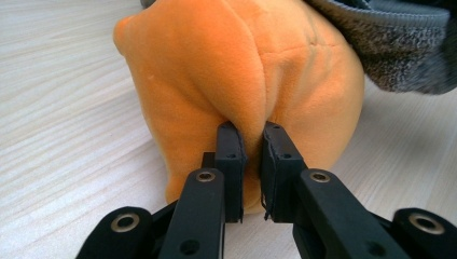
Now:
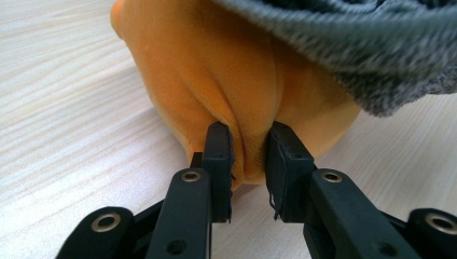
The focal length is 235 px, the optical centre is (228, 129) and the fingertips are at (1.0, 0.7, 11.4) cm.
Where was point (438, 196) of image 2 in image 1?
[423, 196]
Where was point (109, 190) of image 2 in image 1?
[104, 209]
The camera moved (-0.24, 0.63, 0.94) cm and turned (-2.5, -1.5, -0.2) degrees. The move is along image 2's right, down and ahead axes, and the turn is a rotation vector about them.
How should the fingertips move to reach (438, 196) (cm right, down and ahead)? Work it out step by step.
Match in image 1: (423, 196)
Lens distortion: small
Without the rotation = (423, 196) rotated by (2.5, 1.5, 0.2) degrees = (431, 187)
Shift in y = 187 - 196 = -9 px, too small to triangulate
Estimated depth ≈ 15.6 cm
Right of the camera ≈ 14.1 cm
Down from the camera ≈ 4.5 cm
From the fingertips = (right, down, depth) - fingertips = (14.1, 4.5, 15.6) - (1.0, 0.7, 11.4) = (13.1, 3.8, 4.2) cm
Would the fingertips close on that exact spot? no
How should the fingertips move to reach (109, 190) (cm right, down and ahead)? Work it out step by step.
Match in image 1: (104, 209)
Lens distortion: small
Without the rotation = (104, 209) rotated by (2.5, 1.5, 0.2) degrees = (113, 196)
Shift in y = 196 - 190 = 6 px, too small to triangulate
Estimated depth ≈ 12.9 cm
Right of the camera = (x - centre x) · depth / focal length = (109 - 228) · 12.9 / 235 = -6.5 cm
Down from the camera = (y - centre y) · depth / focal length = (190 - 129) · 12.9 / 235 = 3.3 cm
From the fingertips = (right, down, depth) - fingertips = (-6.5, 3.3, 12.9) - (1.0, 0.7, 11.4) = (-7.5, 2.6, 1.5) cm
Would the fingertips close on that exact spot? no
